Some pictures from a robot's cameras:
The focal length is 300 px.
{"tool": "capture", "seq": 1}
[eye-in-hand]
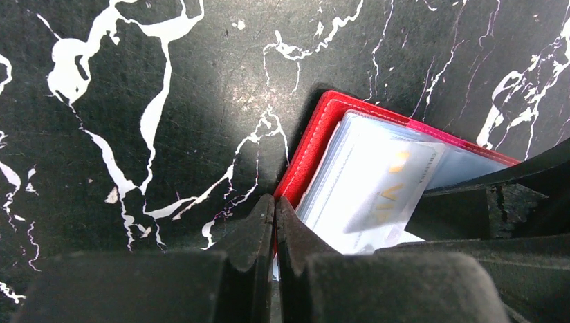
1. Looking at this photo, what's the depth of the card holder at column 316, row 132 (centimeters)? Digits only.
13.6
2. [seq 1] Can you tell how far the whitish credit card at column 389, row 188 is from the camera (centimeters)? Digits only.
15.5
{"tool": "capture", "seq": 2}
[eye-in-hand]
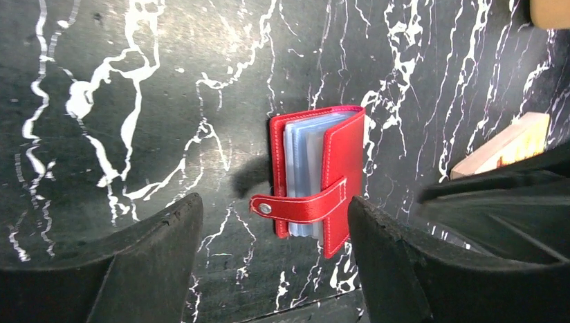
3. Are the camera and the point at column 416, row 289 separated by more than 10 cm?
no
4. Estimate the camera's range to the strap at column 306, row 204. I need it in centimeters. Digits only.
19.8
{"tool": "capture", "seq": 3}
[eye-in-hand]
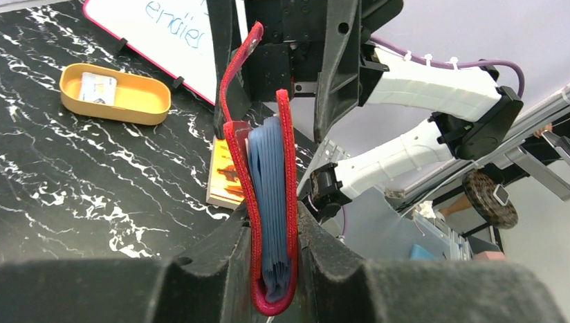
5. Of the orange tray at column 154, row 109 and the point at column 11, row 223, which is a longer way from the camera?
orange tray at column 154, row 109
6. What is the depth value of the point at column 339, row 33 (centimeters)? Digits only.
20.5
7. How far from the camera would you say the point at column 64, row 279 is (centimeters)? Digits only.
3.1
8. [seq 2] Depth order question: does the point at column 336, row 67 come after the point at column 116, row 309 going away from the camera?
yes
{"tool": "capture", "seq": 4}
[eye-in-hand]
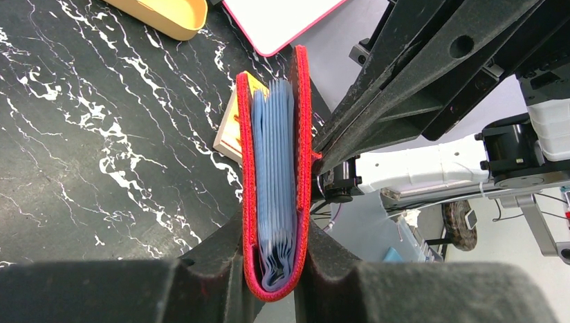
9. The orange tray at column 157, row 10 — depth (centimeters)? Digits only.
45.6
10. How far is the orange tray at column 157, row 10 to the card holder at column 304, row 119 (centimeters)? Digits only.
47.3
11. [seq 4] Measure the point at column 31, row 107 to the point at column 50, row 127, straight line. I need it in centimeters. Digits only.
3.0
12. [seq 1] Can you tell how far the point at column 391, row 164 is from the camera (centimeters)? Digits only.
14.7
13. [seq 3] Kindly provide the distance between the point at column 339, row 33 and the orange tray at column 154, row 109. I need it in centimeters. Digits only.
52.8
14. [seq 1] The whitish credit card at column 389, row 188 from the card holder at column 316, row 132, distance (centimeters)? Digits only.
5.1
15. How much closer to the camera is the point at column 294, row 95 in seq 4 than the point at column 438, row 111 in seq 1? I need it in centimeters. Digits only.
6.8
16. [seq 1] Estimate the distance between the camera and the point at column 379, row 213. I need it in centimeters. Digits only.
16.2
